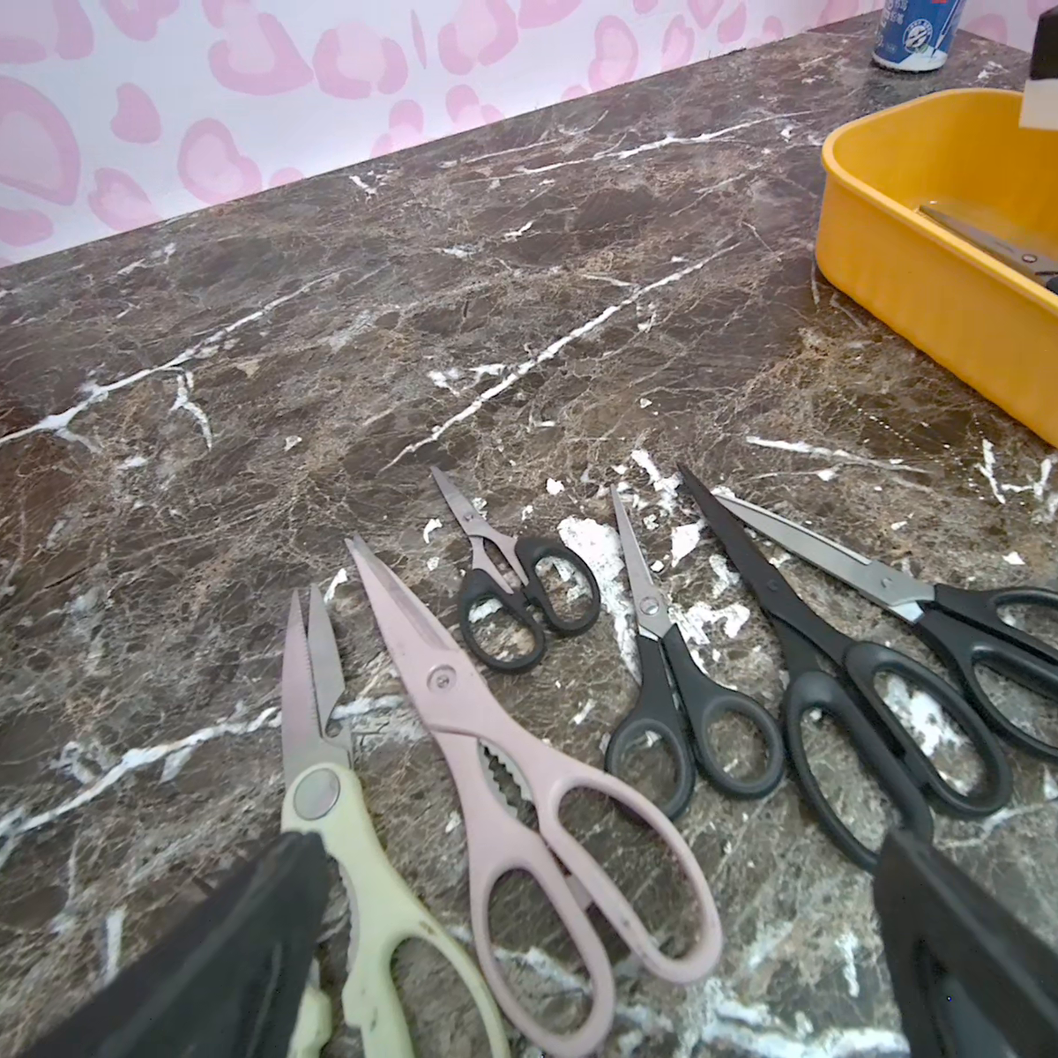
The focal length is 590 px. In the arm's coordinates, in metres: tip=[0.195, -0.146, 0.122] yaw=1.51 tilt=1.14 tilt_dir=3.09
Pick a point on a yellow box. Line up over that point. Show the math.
Yellow box: pixel (1054, 376)
Going straight down, the gripper lands at: (600, 942)
Error right in the picture ≈ 0.204 m
Error up in the picture ≈ 0.196 m
Picture right, in the arm's axes = (cos(yaw), sin(yaw)) = (cos(1.51), sin(1.51)) = (0.061, 0.998)
Picture up, in the arm's axes = (-sin(yaw), cos(yaw)) = (-0.998, 0.061)
Move = error right × picture right + error up × picture up = 0.204 × (0.061, 0.998) + 0.196 × (-0.998, 0.061) = (-0.183, 0.216) m
New position = tip + move = (0.195, -0.146) + (-0.183, 0.216) = (0.012, 0.070) m
Distance to move = √((-0.183)² + 0.216²) = 0.283 m
Lined up before the move (within 0.02 m)? 0.283 ≥ 0.02, so no
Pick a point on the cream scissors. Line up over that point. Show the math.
Cream scissors: pixel (357, 880)
Going straight down, the gripper lands at: (600, 942)
Error right in the picture ≈ -0.077 m
Error up in the picture ≈ 0.015 m
Picture right, in the arm's axes = (cos(yaw), sin(yaw)) = (cos(1.51), sin(1.51)) = (0.061, 0.998)
Picture up, in the arm's axes = (-sin(yaw), cos(yaw)) = (-0.998, 0.061)
Move = error right × picture right + error up × picture up = -0.077 × (0.061, 0.998) + 0.015 × (-0.998, 0.061) = (-0.020, -0.076) m
New position = tip + move = (0.195, -0.146) + (-0.020, -0.076) = (0.175, -0.222) m
Distance to move = √((-0.020)² + (-0.076)²) = 0.079 m
Lined up before the move (within 0.02 m)? 0.079 ≥ 0.02, so no
